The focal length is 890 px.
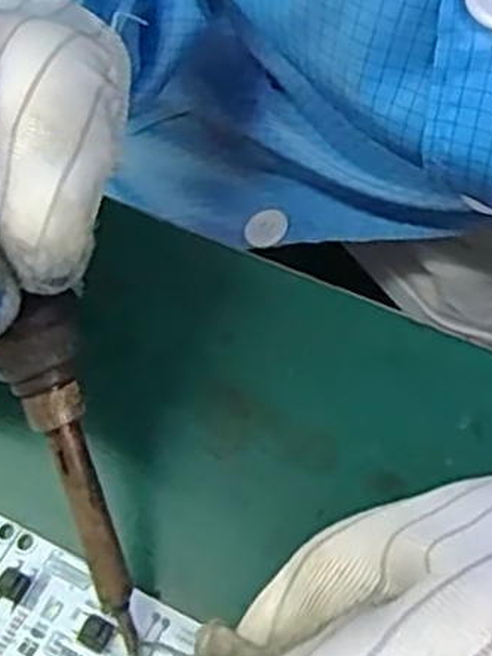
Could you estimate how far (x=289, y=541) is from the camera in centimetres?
23.3

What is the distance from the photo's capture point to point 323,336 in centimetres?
25.1

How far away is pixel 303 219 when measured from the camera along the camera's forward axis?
382 mm

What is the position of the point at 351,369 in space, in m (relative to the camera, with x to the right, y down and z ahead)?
(0.029, 0.011, 0.248)

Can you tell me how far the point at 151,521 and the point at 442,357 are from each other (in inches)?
3.46

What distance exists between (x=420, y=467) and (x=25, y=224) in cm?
11.7

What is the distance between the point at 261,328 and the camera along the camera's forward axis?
253 millimetres

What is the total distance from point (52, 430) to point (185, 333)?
6.2cm

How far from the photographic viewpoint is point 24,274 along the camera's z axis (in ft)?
0.609

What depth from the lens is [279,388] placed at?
24.8 centimetres

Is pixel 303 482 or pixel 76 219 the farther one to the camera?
pixel 303 482

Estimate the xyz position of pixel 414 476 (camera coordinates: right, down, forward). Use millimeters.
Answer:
(43, 37, 234)

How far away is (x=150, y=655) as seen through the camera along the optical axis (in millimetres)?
219

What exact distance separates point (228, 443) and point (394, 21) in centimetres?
11.8

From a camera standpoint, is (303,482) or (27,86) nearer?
(27,86)

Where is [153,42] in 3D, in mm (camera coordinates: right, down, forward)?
(-35, -106, 318)

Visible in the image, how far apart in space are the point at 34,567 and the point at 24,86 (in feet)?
0.388

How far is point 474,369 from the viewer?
0.796ft

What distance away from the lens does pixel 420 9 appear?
20.9cm

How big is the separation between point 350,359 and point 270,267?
35 millimetres
